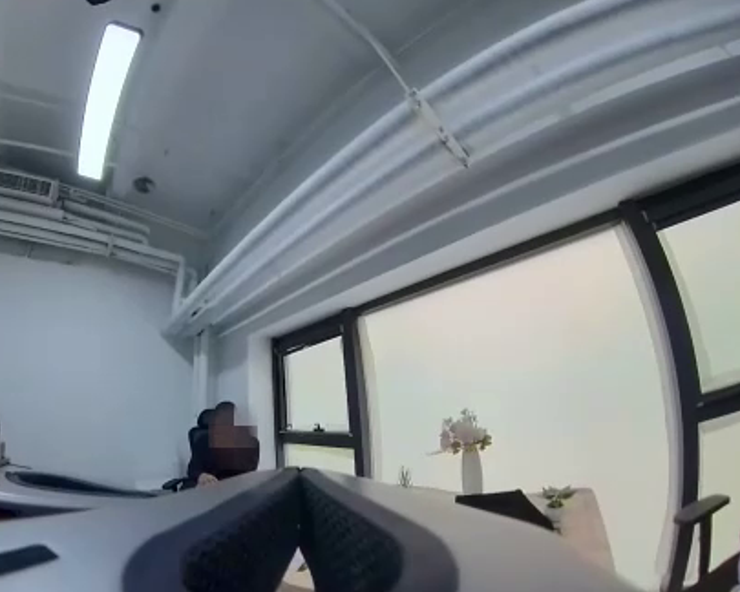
Q: Measure the spot at pixel [103, 249] to the spot at pixel [386, 95], straight line. Report lengths in feet. Number only.
A: 9.5
Q: Tell me if the spot at pixel [293, 377] is farther away than the spot at pixel [371, 256].
A: yes
Q: is the spot at pixel [103, 249] behind the spot at pixel [527, 287] depth-wise
A: yes
Q: Which of the spot at pixel [545, 225] and the spot at pixel [386, 95] is at the greater distance from the camera?
A: spot at pixel [386, 95]
Q: Where along the depth axis is the spot at pixel [371, 200], counting from the camera? Report lengths in feet. Number only.
A: 4.2
Q: How far is the spot at pixel [293, 377] away from the spot at pixel [545, 225]? Report lengths in feet. Number only.
A: 6.9
Q: Distance of the spot at pixel [527, 287] relative to the spot at pixel [371, 256]? Report lengths in feet. Number only.
A: 2.7
